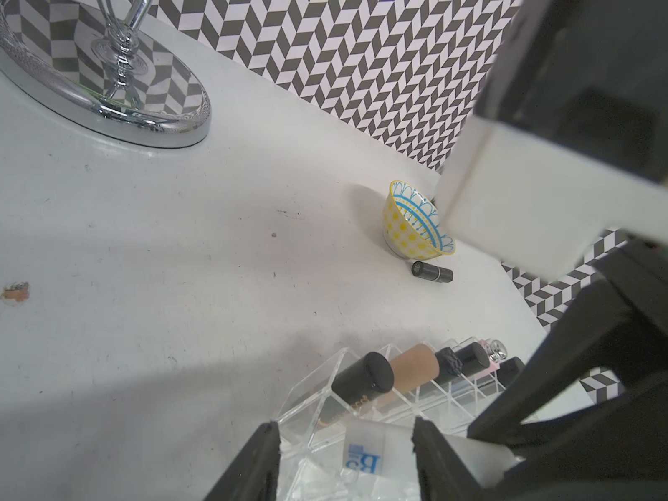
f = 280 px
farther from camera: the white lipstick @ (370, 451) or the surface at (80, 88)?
the surface at (80, 88)

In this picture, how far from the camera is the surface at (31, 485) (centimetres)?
10.5 centimetres

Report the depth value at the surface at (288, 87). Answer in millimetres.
513 millimetres

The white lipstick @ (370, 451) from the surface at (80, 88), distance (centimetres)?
30.0 centimetres

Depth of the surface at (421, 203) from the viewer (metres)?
0.429 metres

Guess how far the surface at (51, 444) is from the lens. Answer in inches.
4.5 inches

